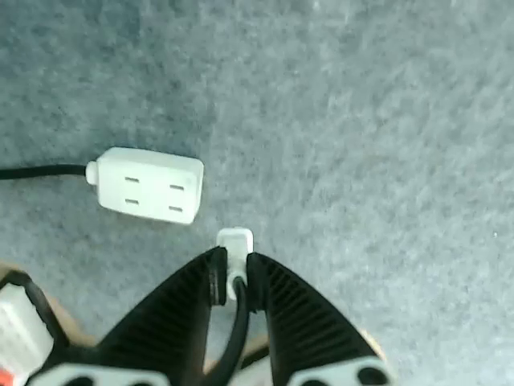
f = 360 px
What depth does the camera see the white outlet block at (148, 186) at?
around 17.9 cm
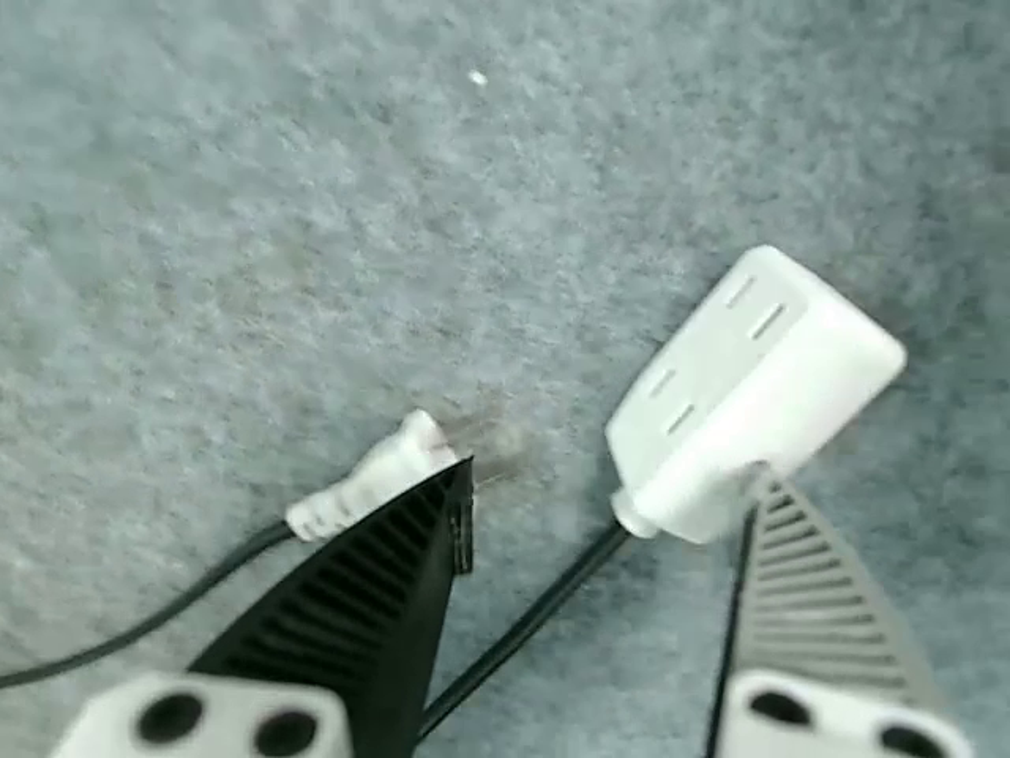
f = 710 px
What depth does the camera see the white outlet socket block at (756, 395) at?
around 11.5 cm
